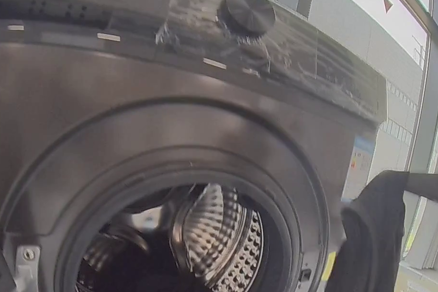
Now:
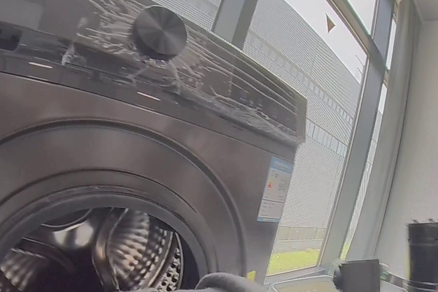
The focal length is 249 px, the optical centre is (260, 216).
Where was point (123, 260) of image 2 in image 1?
[196, 244]
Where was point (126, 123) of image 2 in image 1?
[219, 100]
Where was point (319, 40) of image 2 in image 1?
[375, 25]
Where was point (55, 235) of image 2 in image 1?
[133, 218]
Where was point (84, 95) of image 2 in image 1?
[177, 72]
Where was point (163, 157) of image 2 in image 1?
[254, 135]
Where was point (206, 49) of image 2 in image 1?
[290, 27]
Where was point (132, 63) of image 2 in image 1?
[224, 41]
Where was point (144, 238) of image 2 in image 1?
[216, 222]
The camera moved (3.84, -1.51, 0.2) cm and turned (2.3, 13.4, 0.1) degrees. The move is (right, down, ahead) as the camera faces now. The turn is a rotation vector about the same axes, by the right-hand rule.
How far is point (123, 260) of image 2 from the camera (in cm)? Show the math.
In image 1: (196, 244)
Lens distortion: too large to triangulate
Depth by eye ~ 56.0 cm
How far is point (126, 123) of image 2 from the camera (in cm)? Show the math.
In image 1: (219, 100)
Lens distortion: too large to triangulate
Depth by eye ~ 22.3 cm
